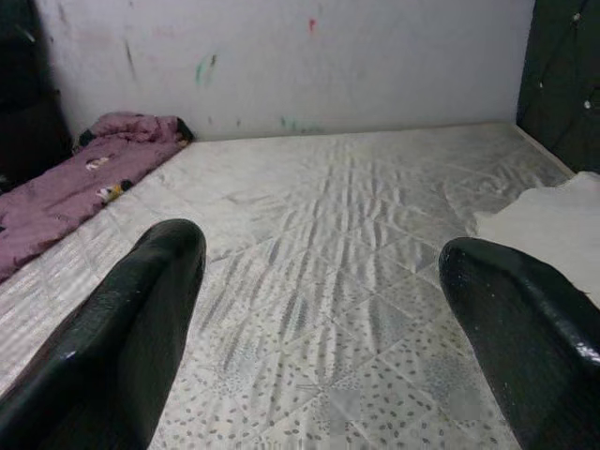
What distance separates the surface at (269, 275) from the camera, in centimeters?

72.4cm.

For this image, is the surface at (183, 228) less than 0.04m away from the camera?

No.

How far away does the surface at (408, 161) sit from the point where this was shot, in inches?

44.1in.

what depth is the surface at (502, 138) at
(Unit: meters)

1.186m.

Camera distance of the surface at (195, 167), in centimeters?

129.2cm.

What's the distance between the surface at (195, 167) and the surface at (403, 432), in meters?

1.074m.

